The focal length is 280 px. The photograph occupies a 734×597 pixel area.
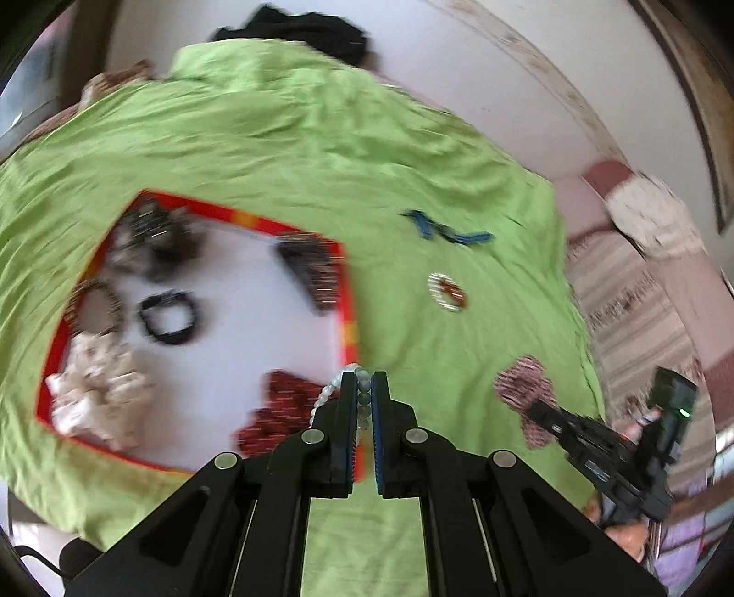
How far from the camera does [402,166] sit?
54.1cm

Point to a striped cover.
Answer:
(642, 322)

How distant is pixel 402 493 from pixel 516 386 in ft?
0.649

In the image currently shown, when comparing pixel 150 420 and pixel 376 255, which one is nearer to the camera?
pixel 150 420

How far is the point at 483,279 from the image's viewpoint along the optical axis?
0.522m

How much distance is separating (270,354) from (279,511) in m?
0.207

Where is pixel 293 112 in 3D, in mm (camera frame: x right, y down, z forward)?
(-143, -391, 457)

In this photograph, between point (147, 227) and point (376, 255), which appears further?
point (376, 255)

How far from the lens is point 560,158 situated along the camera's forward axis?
29.96 inches

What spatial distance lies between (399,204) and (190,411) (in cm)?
48.3

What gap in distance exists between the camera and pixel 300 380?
22.2 cm

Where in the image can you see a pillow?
[652, 221]

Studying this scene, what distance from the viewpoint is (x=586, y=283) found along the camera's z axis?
628mm

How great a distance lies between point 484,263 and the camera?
558 millimetres

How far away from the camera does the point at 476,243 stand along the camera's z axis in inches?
23.22

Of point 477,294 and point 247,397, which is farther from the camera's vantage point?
point 477,294

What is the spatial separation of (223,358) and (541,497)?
9.26 inches

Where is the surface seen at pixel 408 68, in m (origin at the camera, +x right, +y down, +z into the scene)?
(0.128, -0.714, 0.613)

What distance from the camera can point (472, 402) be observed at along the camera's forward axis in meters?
0.331
